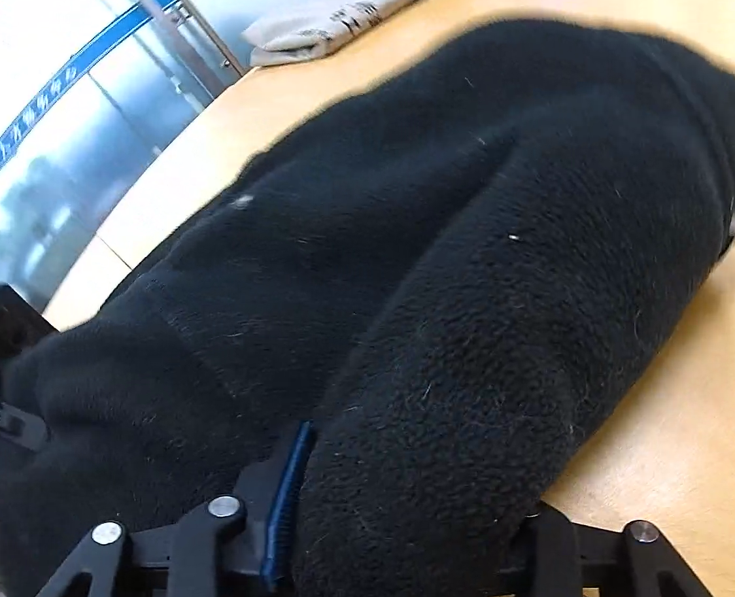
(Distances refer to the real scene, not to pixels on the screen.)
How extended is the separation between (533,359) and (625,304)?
3.1cm

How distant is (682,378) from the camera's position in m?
0.10

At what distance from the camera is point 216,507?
7.3 centimetres

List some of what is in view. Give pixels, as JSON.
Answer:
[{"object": "folded cream cloth", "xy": [328, 24]}, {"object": "black fleece garment", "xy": [460, 302]}]

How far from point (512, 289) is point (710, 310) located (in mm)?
95

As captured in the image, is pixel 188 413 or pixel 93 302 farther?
pixel 93 302

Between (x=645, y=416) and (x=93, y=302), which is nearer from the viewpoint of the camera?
(x=645, y=416)

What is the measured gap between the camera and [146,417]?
11.9 cm

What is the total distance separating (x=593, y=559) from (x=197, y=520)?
8.2cm

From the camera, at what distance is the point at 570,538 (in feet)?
0.20

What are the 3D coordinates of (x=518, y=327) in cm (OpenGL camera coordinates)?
(3.0, -0.6, -7.8)

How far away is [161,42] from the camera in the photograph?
4.675ft

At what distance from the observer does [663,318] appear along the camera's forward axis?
0.09 meters

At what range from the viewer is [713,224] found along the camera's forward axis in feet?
0.29

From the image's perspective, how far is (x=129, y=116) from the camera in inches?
58.24

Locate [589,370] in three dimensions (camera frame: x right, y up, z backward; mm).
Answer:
(49, -15, -79)

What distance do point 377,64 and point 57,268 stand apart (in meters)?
1.82

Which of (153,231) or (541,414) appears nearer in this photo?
(541,414)
